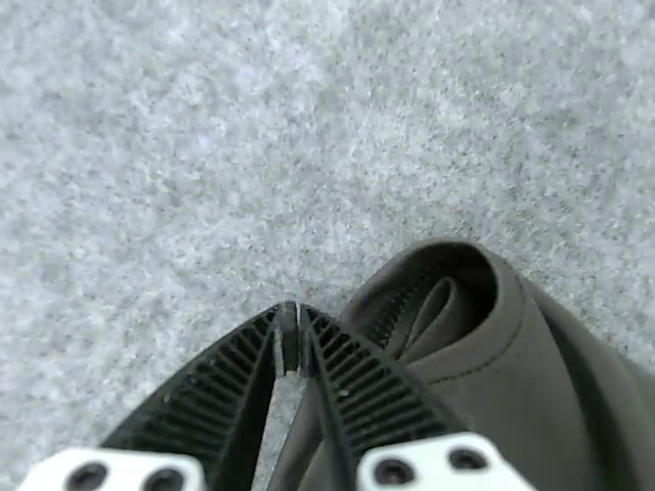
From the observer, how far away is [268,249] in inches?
5.15

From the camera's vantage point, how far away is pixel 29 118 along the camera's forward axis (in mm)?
120

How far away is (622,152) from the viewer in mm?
141

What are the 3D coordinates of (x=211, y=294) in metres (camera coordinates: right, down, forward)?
(-0.029, 0.015, 0.130)

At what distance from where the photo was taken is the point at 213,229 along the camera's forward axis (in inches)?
5.05

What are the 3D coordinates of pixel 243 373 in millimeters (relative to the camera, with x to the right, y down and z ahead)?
(-15, 28, 98)

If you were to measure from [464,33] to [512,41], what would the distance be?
0.048ft

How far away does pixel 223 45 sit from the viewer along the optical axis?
12.3 centimetres

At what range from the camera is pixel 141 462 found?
0.071 metres

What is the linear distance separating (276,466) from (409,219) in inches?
3.22

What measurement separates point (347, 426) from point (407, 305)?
5.6cm

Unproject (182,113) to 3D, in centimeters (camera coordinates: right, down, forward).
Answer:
(-3.5, -3.4, 12.4)

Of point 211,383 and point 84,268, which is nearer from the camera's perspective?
point 211,383

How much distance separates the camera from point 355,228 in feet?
0.437

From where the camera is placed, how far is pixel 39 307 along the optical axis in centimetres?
12.6

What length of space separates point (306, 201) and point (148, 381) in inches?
2.66

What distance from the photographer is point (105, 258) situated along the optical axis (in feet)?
0.414

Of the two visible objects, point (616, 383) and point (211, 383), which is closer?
point (211, 383)

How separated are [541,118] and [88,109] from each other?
126 millimetres

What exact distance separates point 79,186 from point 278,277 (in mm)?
58
